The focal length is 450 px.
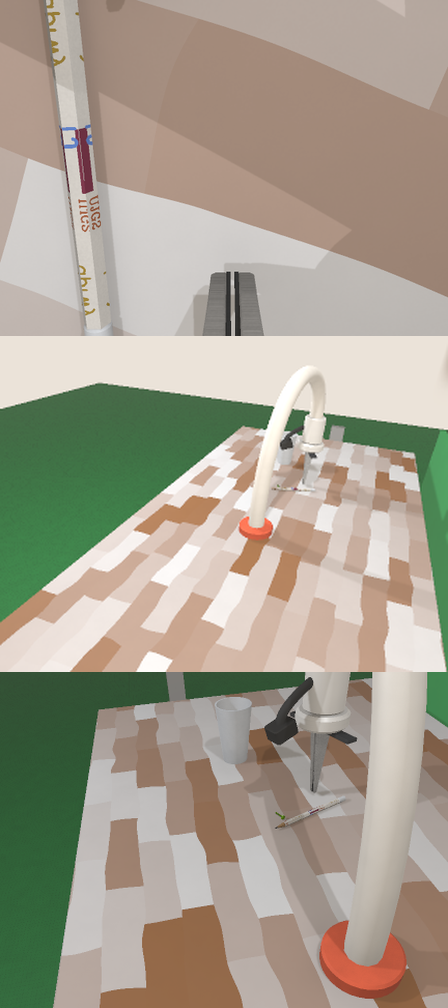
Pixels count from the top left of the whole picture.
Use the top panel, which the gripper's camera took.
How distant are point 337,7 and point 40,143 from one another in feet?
0.300

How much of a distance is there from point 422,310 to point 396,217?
3.4 centimetres

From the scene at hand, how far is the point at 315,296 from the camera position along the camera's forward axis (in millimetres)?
144

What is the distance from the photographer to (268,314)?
0.480 feet

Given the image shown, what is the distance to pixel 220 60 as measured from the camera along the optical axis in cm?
12.4

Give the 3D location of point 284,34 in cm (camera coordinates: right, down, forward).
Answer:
(1.6, -3.6, 12.2)

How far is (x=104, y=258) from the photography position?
0.450 feet

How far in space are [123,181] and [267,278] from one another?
0.054 metres

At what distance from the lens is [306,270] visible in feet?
0.464

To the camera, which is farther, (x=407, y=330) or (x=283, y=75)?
(x=407, y=330)

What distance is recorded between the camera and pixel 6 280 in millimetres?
145

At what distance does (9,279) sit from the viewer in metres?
0.145

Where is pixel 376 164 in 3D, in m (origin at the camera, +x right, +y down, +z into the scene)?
(0.044, -0.001, 0.131)

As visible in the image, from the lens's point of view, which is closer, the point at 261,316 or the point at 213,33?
the point at 213,33

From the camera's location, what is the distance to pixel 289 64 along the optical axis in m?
0.124

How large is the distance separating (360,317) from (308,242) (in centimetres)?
3.2
